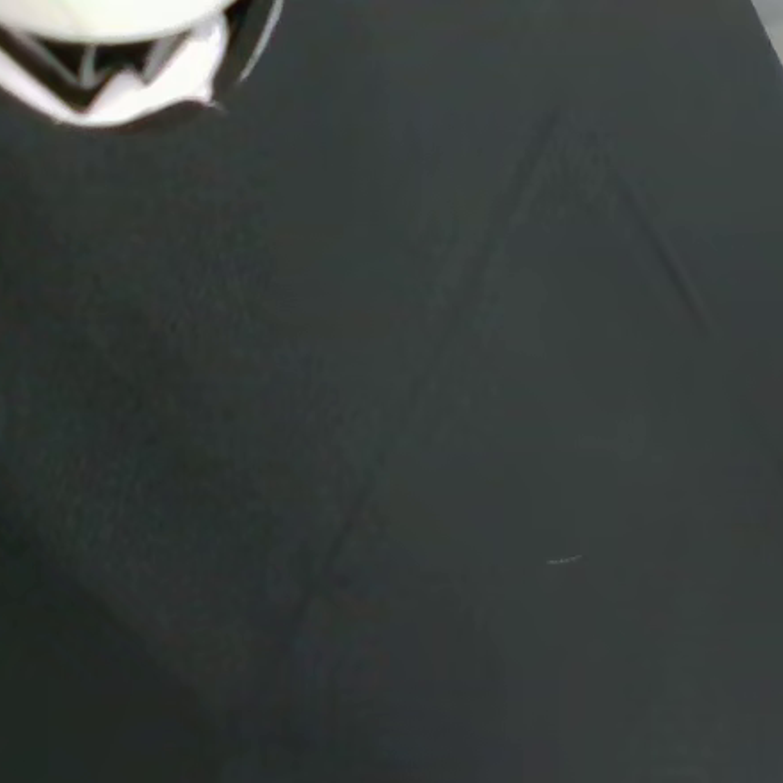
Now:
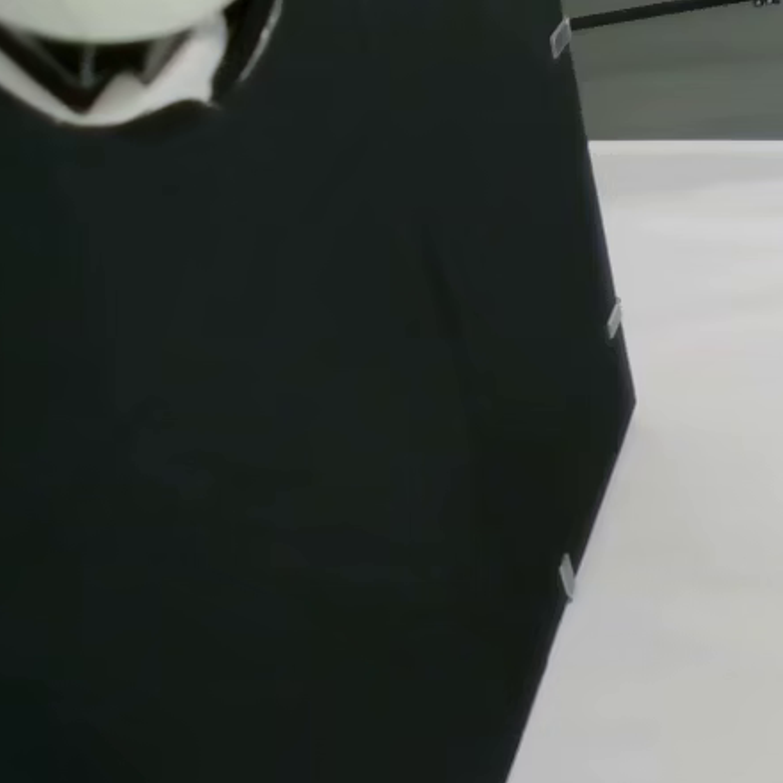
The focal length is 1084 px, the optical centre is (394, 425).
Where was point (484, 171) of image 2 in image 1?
[681, 130]
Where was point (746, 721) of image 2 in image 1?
out of view
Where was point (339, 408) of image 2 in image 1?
[585, 402]
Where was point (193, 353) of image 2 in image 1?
[426, 375]
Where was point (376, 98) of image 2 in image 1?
[551, 83]
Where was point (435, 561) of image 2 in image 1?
[726, 544]
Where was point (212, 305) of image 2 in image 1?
[435, 324]
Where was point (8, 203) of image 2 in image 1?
[223, 267]
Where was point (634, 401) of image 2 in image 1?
out of view
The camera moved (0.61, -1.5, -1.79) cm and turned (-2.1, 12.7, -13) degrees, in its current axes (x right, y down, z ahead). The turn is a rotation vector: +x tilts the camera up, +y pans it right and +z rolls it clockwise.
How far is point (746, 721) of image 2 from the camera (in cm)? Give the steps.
In image 1: out of view, so can't triangulate
Estimated depth: about 83.9 cm
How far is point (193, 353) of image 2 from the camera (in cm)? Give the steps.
In image 1: (426, 375)
Lens distortion: small
Without the rotation = (426, 375) rotated by (2.1, -12.7, 13) degrees = (200, 315)
Disparity in y = 315 - 353 = -38 px
Pixels from centre = 315 - 425 = -110 px
Depth = (focal length * move down - pixels from centre * move ahead) / disparity = (1084 * (-1.5) - (-110) * (-1.79)) / (-38) = (-1626 - 196.9) / (-38) = -1822.9 / (-38) = 48.0 cm
